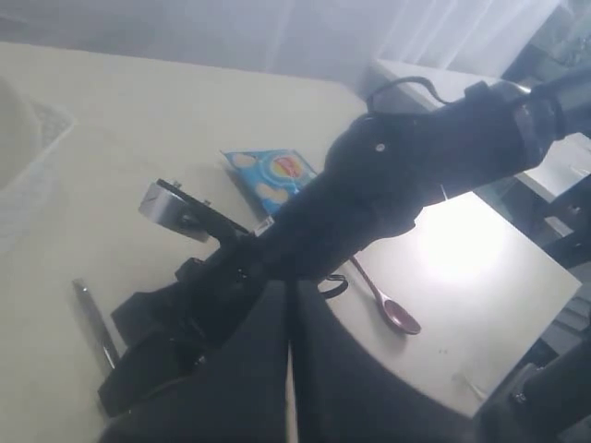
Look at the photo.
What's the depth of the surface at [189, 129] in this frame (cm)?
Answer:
approximately 65.7 cm
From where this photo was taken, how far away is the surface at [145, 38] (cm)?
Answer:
approximately 101.7 cm
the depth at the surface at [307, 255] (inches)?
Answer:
approximately 10.8 in
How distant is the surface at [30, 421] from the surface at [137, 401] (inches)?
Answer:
approximately 2.6 in
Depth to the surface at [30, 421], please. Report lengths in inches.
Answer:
approximately 11.4 in
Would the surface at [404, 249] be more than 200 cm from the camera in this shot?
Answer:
no
